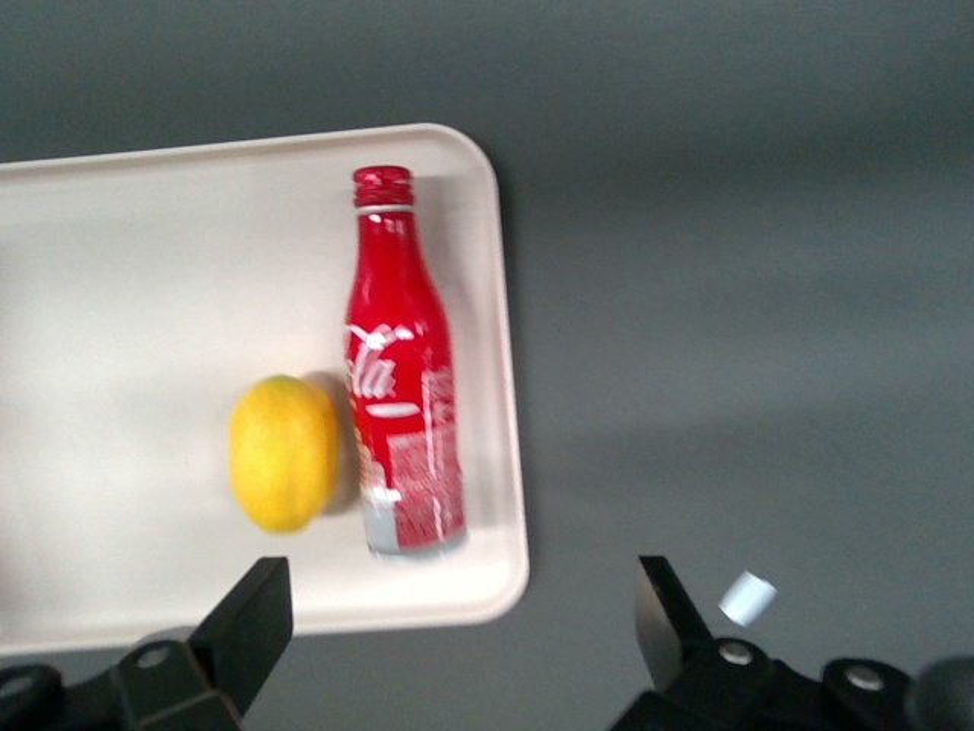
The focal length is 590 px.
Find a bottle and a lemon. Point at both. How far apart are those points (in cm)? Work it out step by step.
Bottle: pixel (401, 410), depth ≈ 27.3 cm
Lemon: pixel (282, 454), depth ≈ 27.3 cm
Offset in the image plane ≈ 5.9 cm
Depth offset = 27.3 − 27.3 = 0.0 cm
Straight-line distance = √(offset in the image plane² + depth offset²) = √(5.9² + 0.0²) = 5.9 cm
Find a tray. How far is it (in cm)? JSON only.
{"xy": [152, 274], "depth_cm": 31.1}
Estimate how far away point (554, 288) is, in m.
0.31
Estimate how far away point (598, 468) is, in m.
0.33
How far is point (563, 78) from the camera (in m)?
0.29
